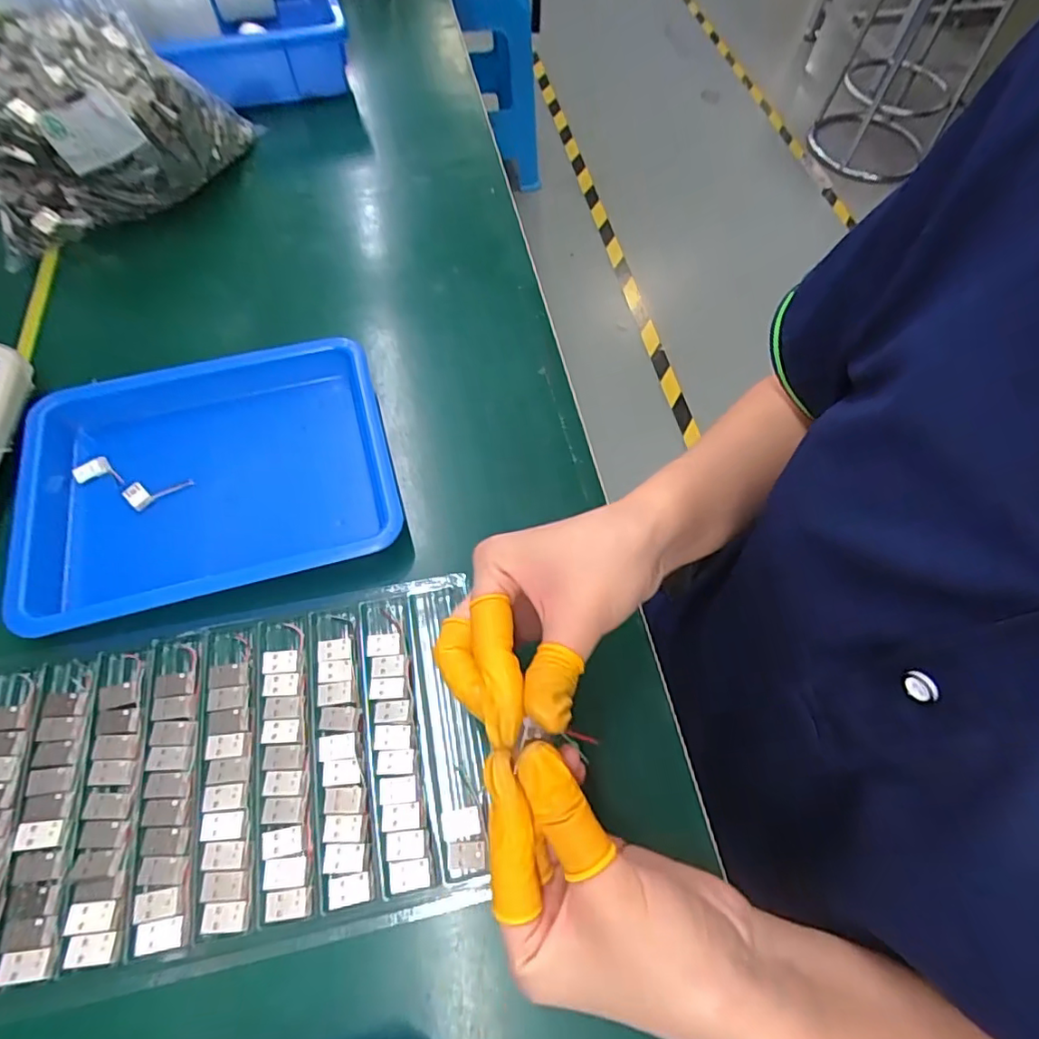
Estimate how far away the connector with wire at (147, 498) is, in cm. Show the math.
Edge pixels: (132, 509), (190, 480)
Physical size ~ 4.2 cm
Size in pixels = sqrt((190 - 132)**2 + (509 - 480)**2) = 65 px
Focal length ~ 580 px
Depth = focal length * physical size / size in pixels = 580 * 4.2 / 65 = 37.5 cm
